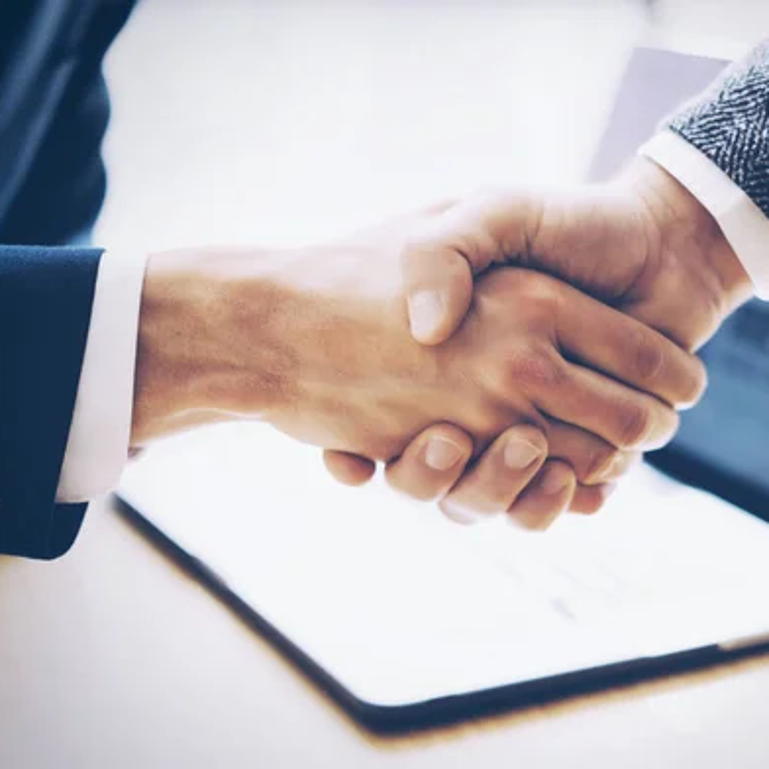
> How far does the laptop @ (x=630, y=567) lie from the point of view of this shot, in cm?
34.4
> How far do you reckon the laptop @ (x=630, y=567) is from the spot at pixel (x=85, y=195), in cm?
32.6
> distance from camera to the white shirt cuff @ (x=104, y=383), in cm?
30.0
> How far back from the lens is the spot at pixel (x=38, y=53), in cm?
39.7
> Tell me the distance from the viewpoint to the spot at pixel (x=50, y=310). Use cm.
28.9
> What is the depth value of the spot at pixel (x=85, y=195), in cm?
45.0
